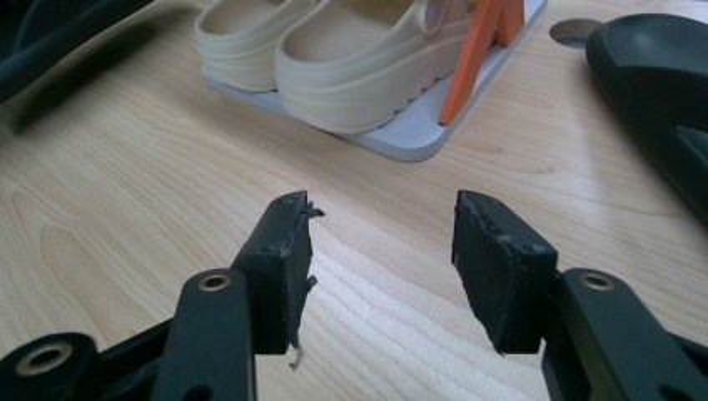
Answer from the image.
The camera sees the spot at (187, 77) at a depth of 0.35 meters.
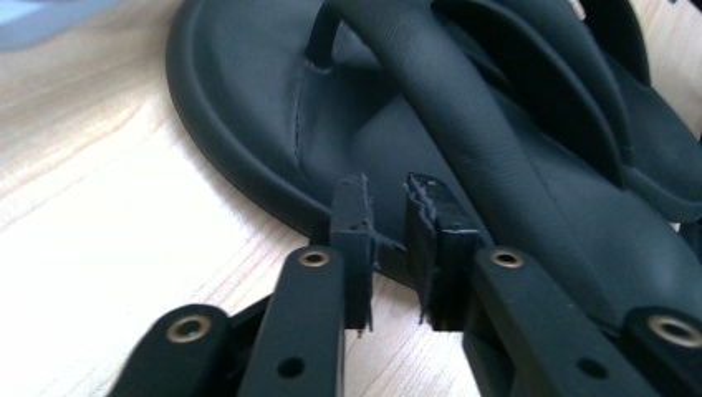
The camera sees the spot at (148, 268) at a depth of 0.12 meters.
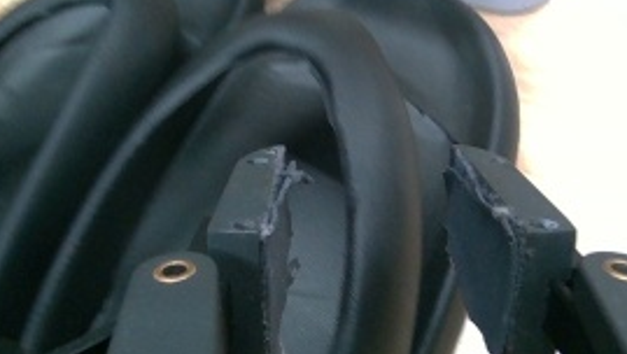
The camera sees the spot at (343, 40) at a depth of 0.13 meters.
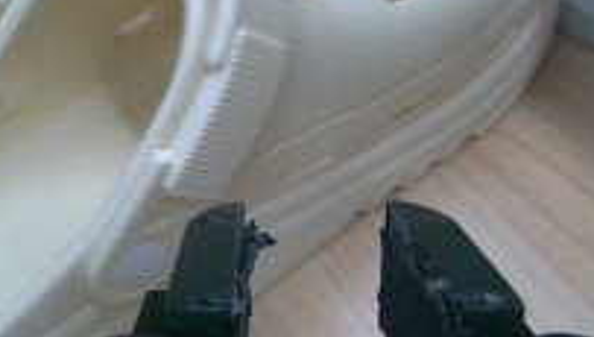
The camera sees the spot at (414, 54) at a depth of 0.17 meters.
